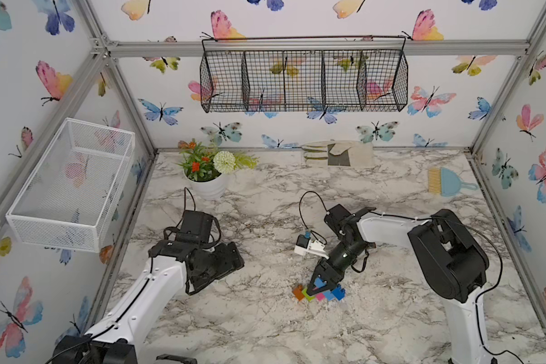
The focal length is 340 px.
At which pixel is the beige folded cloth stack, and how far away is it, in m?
(357, 154), 1.226 m
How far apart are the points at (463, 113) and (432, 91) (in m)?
0.16
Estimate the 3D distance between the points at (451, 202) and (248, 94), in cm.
71.9
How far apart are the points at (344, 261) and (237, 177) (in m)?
0.50
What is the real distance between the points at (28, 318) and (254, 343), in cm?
48.6
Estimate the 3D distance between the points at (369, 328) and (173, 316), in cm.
49.5
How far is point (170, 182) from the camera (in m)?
1.15
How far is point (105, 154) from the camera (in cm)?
83.7
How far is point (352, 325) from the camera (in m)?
0.85
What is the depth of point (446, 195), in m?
1.11
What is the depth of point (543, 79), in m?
0.95
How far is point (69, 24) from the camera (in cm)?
85.1
